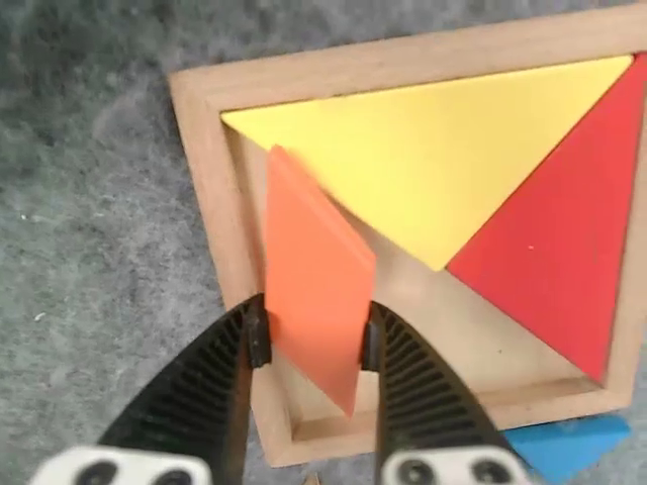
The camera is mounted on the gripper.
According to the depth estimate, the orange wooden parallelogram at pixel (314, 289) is one hundred ten millimetres from the camera.
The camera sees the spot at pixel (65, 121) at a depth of one hundred fourteen millimetres.
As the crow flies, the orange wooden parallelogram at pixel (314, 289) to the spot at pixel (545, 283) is seventy millimetres.
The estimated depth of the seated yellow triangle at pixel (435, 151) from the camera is one hundred fifteen millimetres.
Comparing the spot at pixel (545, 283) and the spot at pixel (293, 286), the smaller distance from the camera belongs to the spot at pixel (293, 286).
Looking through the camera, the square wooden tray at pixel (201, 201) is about one hundred fifteen millimetres away.
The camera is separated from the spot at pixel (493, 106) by one hundred twelve millimetres.
